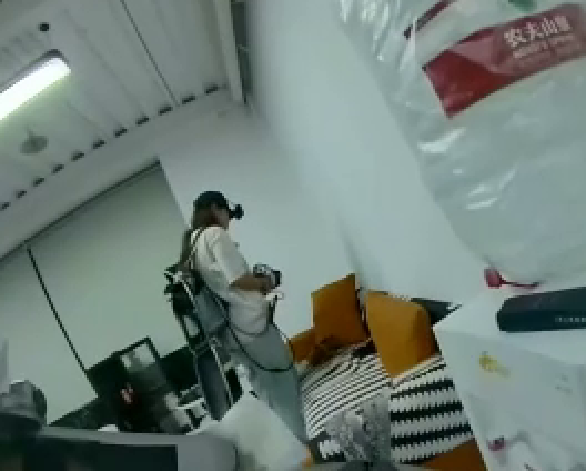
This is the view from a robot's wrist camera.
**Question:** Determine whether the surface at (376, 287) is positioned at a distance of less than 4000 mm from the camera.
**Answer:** yes

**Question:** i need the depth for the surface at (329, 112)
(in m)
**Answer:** 1.510 m

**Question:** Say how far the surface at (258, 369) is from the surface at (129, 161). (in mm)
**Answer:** 2458 mm

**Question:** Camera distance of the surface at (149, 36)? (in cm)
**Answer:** 223.4 cm

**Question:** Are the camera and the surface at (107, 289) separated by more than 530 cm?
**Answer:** no

